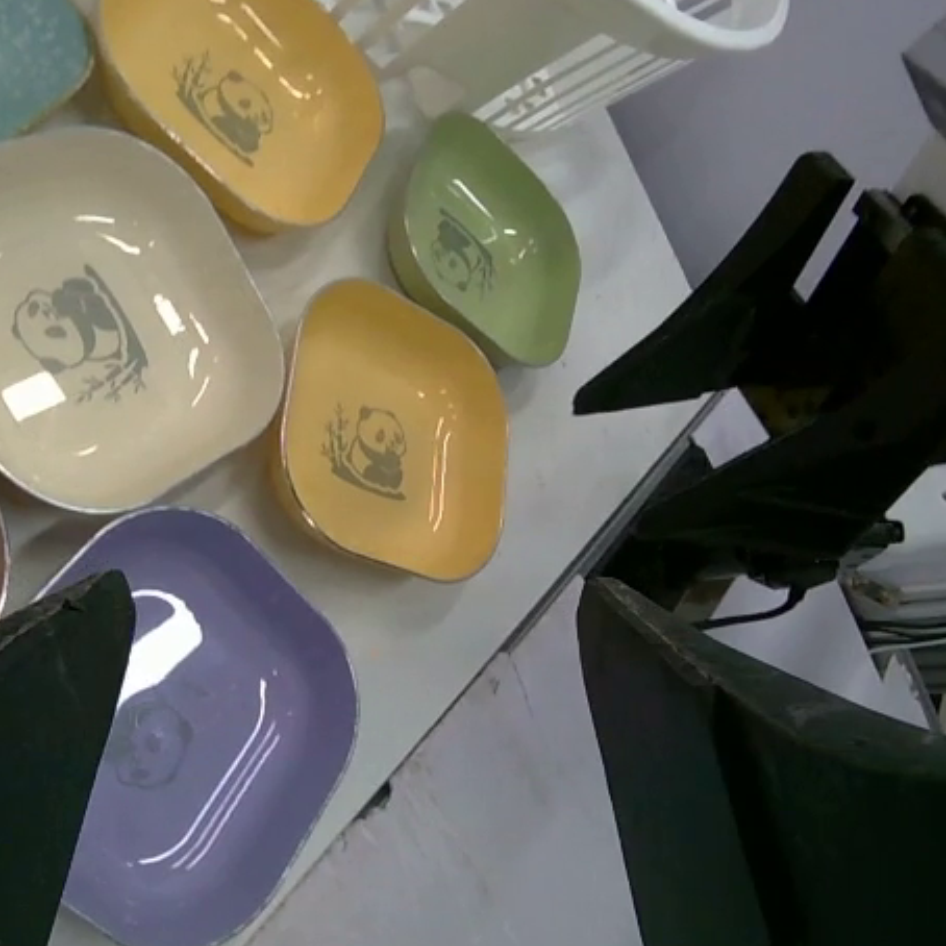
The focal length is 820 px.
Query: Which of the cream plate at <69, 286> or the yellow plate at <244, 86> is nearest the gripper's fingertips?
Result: cream plate
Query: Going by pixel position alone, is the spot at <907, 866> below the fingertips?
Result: yes
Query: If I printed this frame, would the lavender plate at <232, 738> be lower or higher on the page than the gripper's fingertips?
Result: lower
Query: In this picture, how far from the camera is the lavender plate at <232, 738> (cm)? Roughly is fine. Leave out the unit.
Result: 35
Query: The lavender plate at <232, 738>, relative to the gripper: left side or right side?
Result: left
